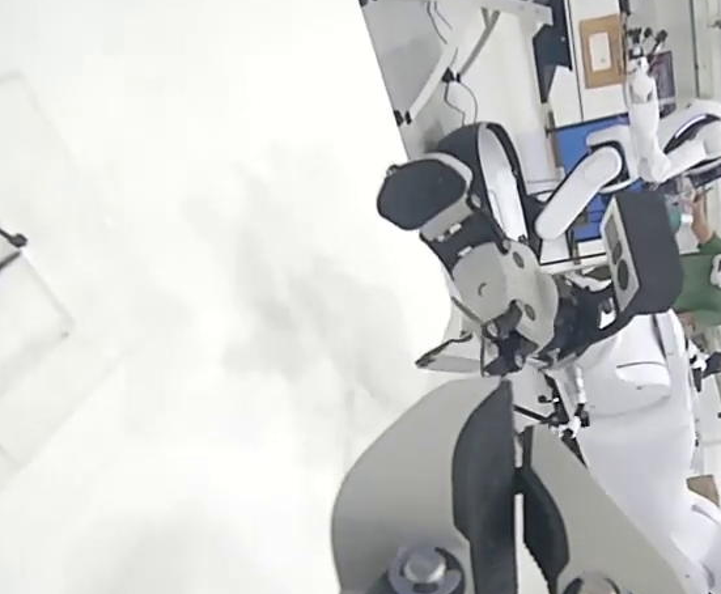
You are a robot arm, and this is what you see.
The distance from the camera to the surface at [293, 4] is 0.54 metres.
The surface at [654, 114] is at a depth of 2.35 metres.
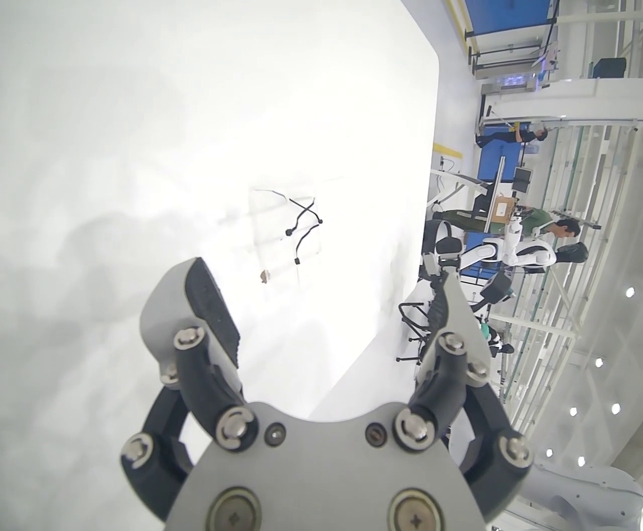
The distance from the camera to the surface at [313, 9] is 0.21 metres.
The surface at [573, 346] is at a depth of 4.25 metres.
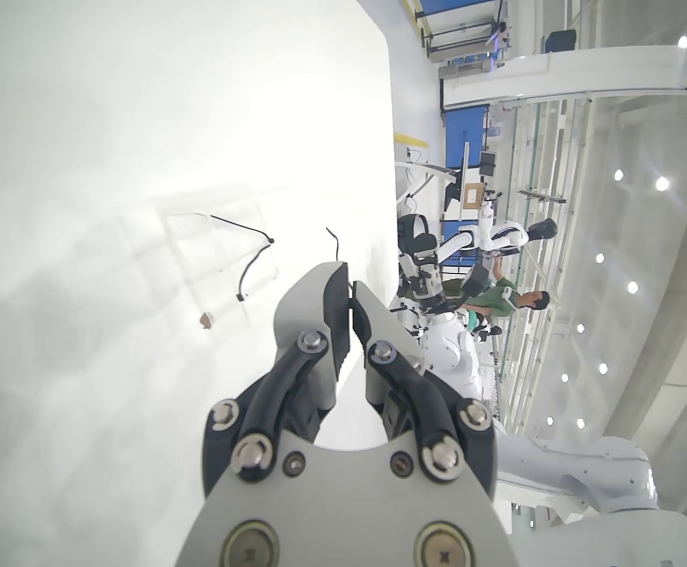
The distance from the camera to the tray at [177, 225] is 0.17 metres.
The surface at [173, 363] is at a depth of 0.17 metres.
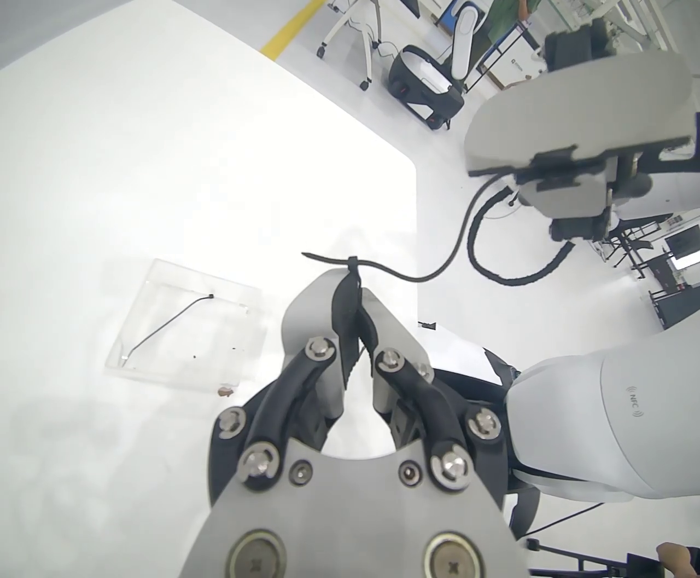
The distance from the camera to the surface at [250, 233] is 0.32 metres.
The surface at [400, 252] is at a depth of 0.46 metres.
